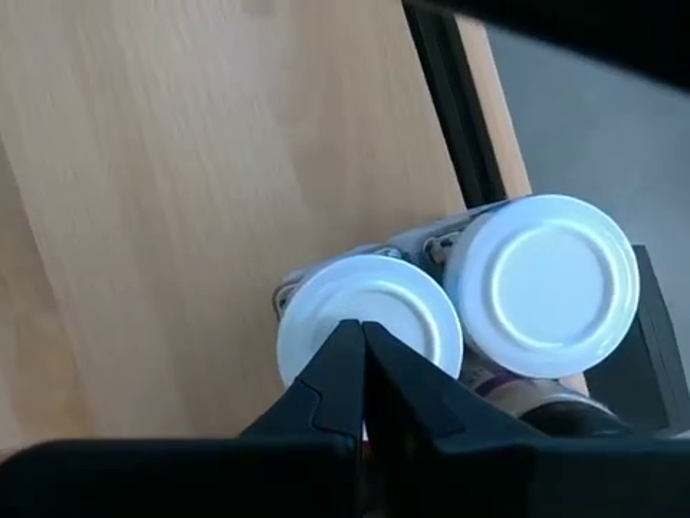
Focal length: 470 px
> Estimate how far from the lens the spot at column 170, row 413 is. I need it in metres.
0.210
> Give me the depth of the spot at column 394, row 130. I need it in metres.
0.216
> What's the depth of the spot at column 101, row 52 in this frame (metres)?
0.206
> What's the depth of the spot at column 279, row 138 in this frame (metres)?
0.213
